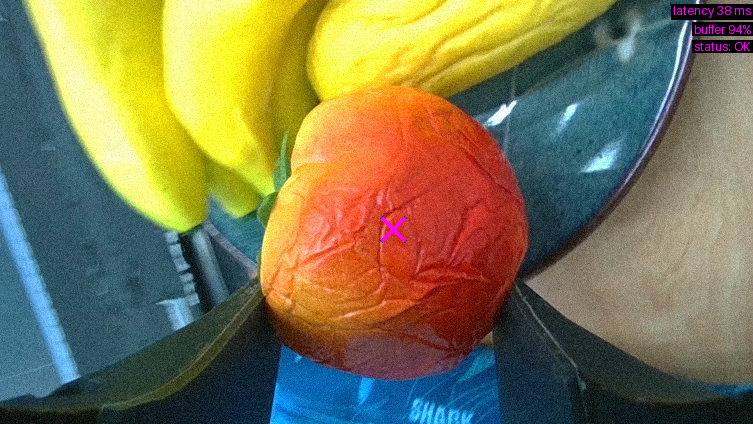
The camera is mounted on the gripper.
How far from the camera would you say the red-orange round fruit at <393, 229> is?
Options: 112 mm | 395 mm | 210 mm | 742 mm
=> 112 mm
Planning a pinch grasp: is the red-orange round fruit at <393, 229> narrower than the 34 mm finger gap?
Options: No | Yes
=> No
